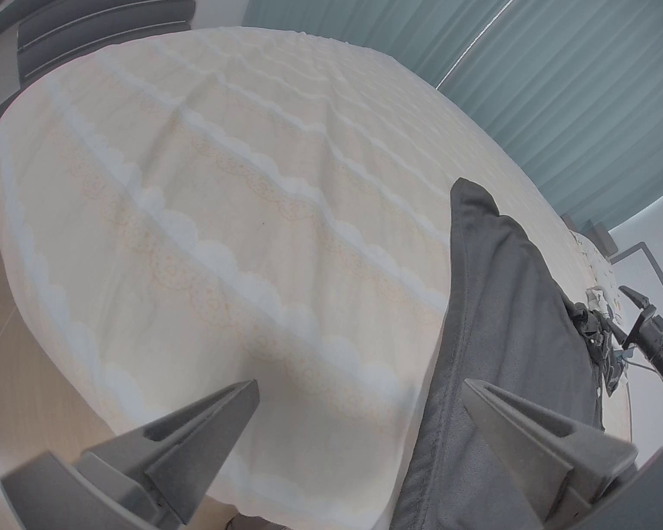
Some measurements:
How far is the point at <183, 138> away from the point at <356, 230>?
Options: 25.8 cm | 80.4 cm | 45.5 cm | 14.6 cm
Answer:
14.6 cm
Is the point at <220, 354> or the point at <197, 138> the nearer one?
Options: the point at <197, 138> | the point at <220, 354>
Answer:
the point at <220, 354>
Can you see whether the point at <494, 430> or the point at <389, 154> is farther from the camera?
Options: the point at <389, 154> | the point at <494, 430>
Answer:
the point at <389, 154>
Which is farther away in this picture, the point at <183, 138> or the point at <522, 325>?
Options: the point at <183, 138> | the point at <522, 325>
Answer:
the point at <522, 325>
